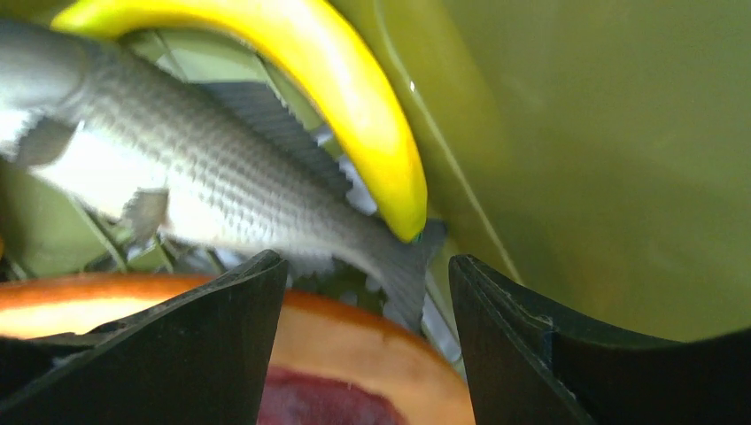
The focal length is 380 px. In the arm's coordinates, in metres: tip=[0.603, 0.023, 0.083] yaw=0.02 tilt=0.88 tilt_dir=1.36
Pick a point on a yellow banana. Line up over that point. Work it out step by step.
Yellow banana: at (298, 31)
Where the gripper would land: (359, 254)
Gap right in the image ≈ -0.026 m
Gap up in the image ≈ 0.084 m
Image right, in the arm's axes = (cos(yaw), sin(yaw)) = (cos(0.02), sin(0.02)) = (1.000, 0.020)
Image up, in the arm's axes = (-sin(yaw), cos(yaw)) = (-0.020, 1.000)
Move = gap right × image right + gap up × image up = -0.026 × (1.000, 0.020) + 0.084 × (-0.020, 1.000) = (-0.028, 0.083) m
Target = tip + move = (0.603, 0.023) + (-0.028, 0.083) = (0.575, 0.106) m
Distance to move = √((-0.028)² + 0.083²) = 0.088 m
Lined up before the move (within 0.02 m)? 0.088 ≥ 0.02, so no
